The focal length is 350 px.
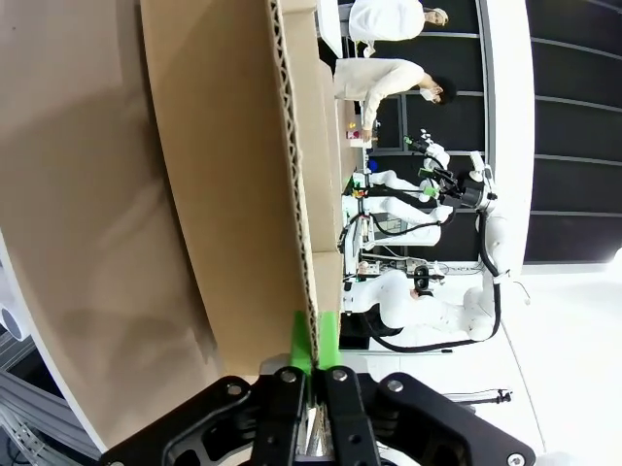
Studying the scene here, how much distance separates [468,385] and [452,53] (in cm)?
420.3

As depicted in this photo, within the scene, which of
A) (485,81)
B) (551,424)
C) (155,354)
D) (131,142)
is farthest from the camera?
(485,81)

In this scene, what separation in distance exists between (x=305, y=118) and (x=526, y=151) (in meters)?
4.85

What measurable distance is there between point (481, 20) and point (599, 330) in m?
4.40

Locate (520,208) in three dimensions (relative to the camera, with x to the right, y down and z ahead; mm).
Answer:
(3034, -436, 4474)

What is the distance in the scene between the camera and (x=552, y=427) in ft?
7.66

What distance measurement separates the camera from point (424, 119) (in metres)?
4.63

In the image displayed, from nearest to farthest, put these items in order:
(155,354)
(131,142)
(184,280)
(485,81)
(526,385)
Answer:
(131,142) → (155,354) → (184,280) → (526,385) → (485,81)

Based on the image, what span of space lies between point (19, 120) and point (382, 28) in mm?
3422

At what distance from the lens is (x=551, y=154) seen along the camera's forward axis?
4207mm

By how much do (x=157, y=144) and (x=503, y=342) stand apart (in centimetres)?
436.1

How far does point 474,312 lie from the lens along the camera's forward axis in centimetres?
114.1

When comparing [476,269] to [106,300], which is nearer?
[106,300]

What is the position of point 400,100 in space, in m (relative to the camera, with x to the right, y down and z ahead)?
(1.269, -1.944, 4.602)

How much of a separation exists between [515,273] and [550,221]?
3.294 ft

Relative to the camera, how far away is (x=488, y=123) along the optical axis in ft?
14.19

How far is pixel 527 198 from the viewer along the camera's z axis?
439.5 centimetres

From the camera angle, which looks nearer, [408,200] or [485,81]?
[408,200]

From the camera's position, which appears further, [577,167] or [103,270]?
[577,167]

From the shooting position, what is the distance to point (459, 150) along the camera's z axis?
4.66 metres

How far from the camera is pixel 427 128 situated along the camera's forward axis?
4667 mm

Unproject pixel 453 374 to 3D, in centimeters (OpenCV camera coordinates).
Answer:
(151.9, 145.0, 335.9)

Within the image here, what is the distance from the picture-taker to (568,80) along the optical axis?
3.72 meters
